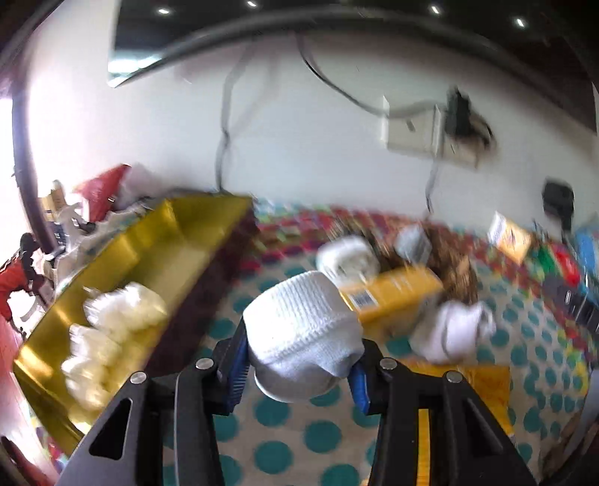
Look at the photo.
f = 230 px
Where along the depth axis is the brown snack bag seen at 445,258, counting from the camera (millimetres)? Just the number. 188
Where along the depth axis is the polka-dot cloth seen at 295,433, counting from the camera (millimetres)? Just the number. 117
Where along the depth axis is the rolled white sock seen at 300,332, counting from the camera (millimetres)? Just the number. 79
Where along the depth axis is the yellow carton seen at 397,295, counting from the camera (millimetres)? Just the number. 151
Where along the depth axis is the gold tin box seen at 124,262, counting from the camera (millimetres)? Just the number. 238
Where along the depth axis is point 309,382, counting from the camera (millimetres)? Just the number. 83
